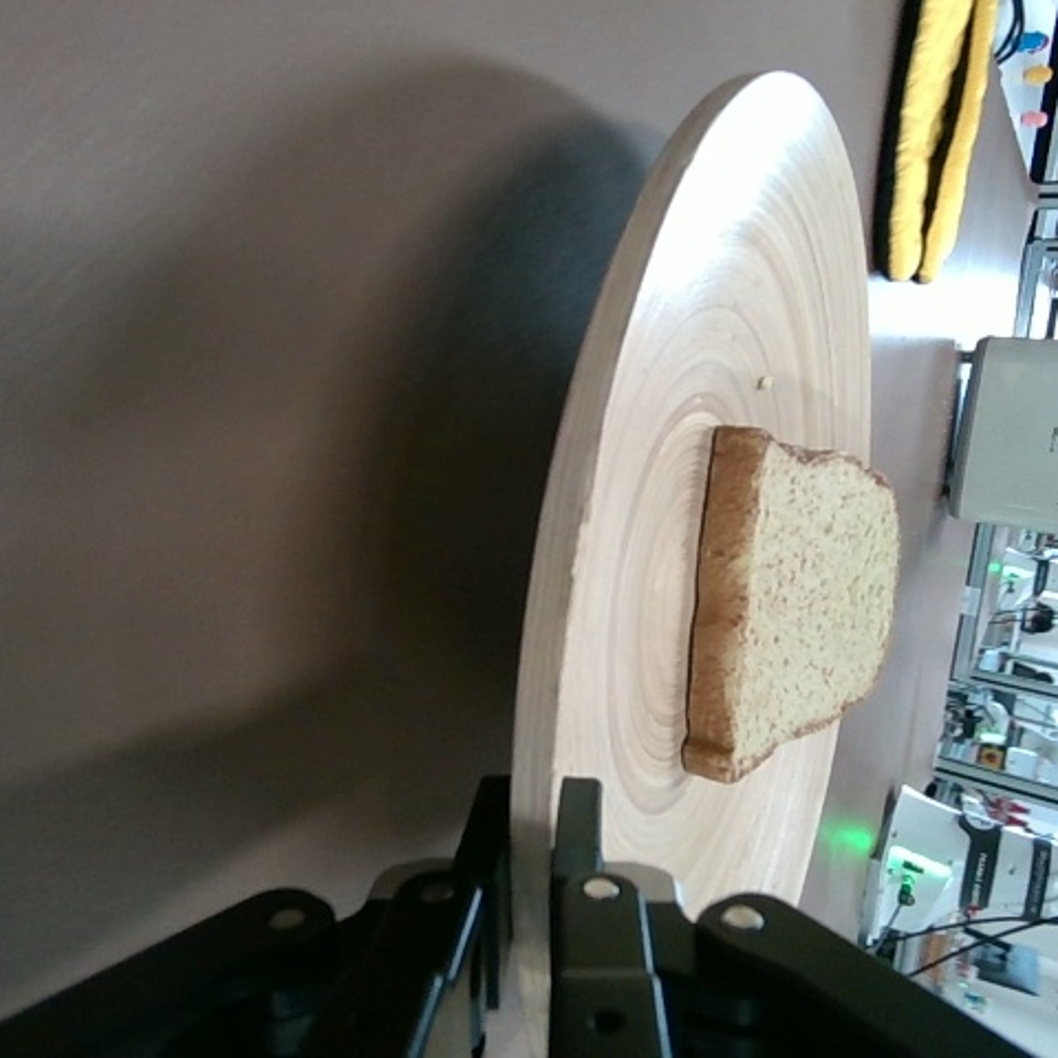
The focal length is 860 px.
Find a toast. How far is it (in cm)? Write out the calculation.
Pixel: (794, 596)
Edge pixels: (775, 752), (810, 450)
Apparent span = √((810 − 775)² + (752 − 450)²) = 304 px
Real span ≈ 10.8 cm
Distance from the camera = focal length × real span / apparent span = 860 × 10.8 / 304 = 30.6 cm
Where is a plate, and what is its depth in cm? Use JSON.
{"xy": [761, 287], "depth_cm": 26.8}
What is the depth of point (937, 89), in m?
0.563
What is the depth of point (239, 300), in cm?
15.2
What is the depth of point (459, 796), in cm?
24.0
